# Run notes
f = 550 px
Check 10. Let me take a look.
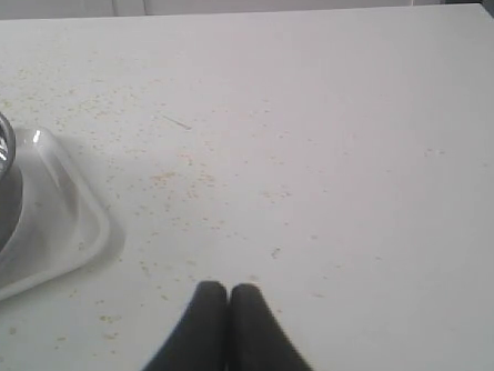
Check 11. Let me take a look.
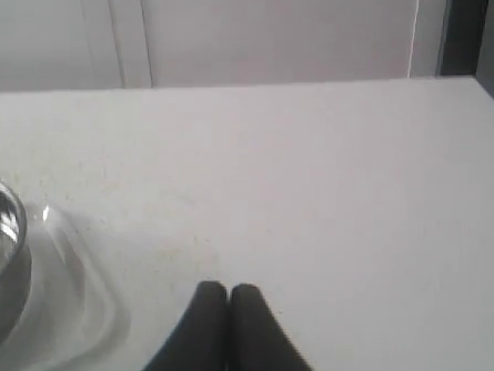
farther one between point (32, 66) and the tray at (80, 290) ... Point (32, 66).
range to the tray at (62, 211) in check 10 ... 15.3 inches.
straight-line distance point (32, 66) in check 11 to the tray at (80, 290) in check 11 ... 28.0 inches.
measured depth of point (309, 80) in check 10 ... 21.4 inches.
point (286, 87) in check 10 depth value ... 20.9 inches.
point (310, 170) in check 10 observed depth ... 16.6 inches.
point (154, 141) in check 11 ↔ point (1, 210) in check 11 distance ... 8.4 inches.
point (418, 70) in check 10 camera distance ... 21.6 inches.
